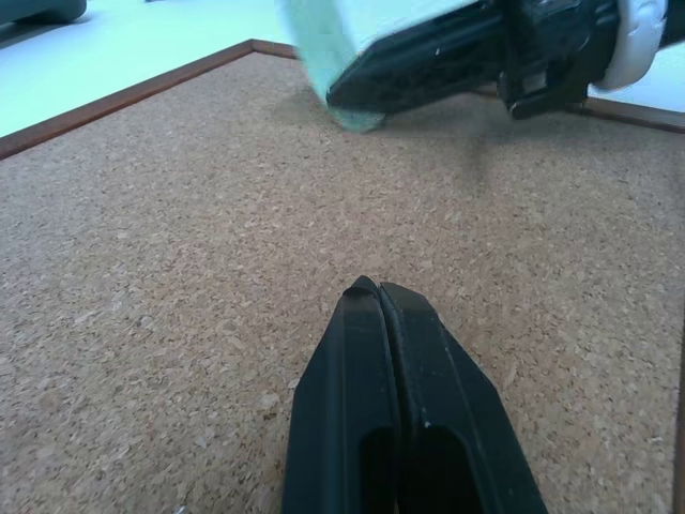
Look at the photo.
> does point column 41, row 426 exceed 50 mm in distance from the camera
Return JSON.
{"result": true}
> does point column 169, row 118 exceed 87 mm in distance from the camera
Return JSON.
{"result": true}
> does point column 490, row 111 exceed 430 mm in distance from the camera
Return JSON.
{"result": false}
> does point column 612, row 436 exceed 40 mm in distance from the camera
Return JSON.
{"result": true}
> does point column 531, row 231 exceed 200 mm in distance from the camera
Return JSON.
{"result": false}
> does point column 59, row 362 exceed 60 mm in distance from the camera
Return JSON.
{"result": true}
